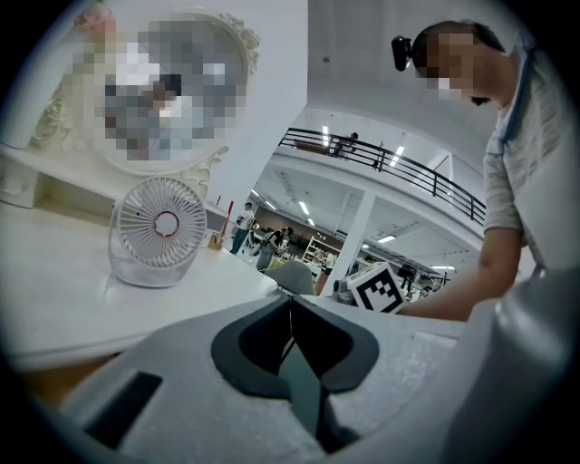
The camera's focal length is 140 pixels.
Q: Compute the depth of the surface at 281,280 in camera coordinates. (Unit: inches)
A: 47 in
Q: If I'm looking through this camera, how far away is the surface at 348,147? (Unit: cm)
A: 282 cm
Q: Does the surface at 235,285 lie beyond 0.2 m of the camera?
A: yes
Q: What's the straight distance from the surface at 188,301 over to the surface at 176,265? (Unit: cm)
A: 7 cm
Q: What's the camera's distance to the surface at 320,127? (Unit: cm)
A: 391 cm
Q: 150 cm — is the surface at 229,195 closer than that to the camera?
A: yes
